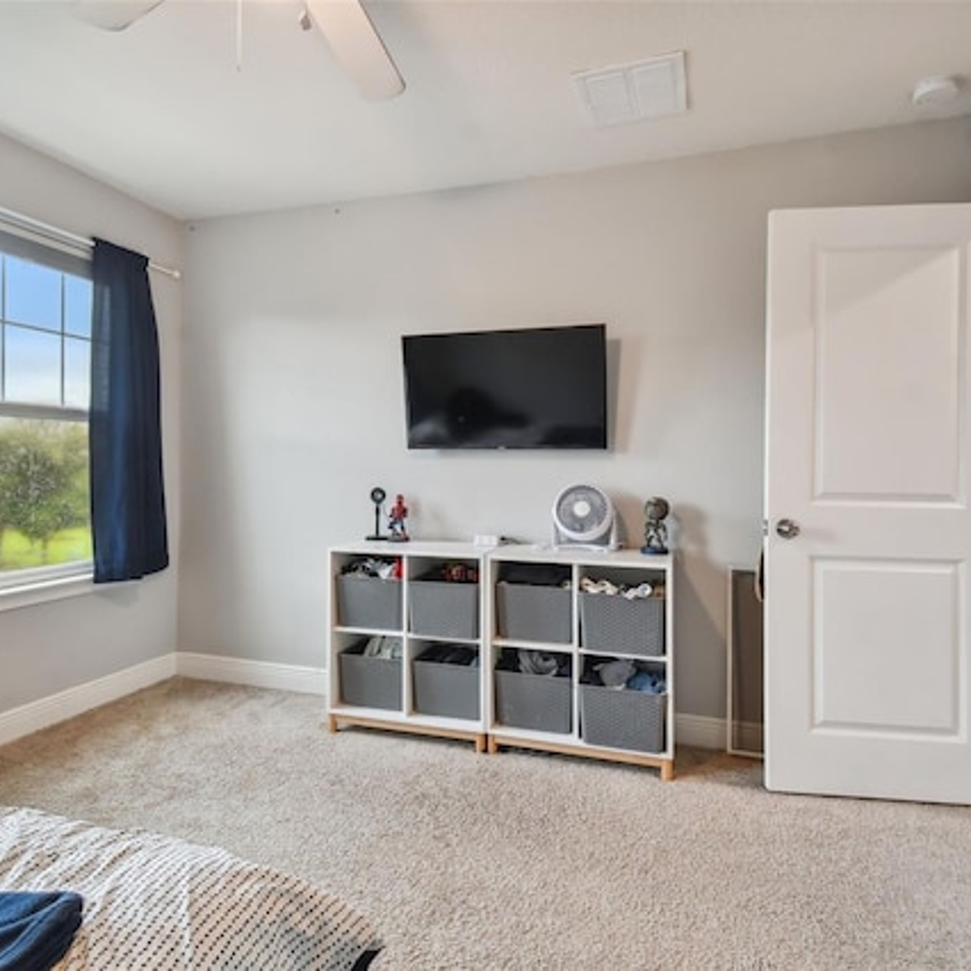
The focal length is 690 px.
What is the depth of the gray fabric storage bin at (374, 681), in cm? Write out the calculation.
Endpoints: (364, 642), (364, 708)
Actual size ≈ 28.6 cm
Size in pixels = 708 - 642 = 66 px
Depth = focal length · actual size / size in pixels = 690 · 28.6 / 66 = 299.0 cm
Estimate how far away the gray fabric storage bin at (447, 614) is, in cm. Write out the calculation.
Endpoints: (408, 610), (479, 610)
Actual size ≈ 29.7 cm
Size in pixels = 479 - 408 = 71 px
Depth = focal length · actual size / size in pixels = 690 · 29.7 / 71 = 288.6 cm
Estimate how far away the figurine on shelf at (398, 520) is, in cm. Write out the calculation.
Endpoints: (397, 494), (399, 541)
Actual size ≈ 22.1 cm
Size in pixels = √((399 - 397)² + (541 - 494)²) = 47 px
Depth = focal length · actual size / size in pixels = 690 · 22.1 / 47 = 324.4 cm
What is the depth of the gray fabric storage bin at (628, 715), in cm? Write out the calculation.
Endpoints: (579, 718), (666, 718)
Actual size ≈ 32.8 cm
Size in pixels = 666 - 579 = 87 px
Depth = focal length · actual size / size in pixels = 690 · 32.8 / 87 = 260.1 cm
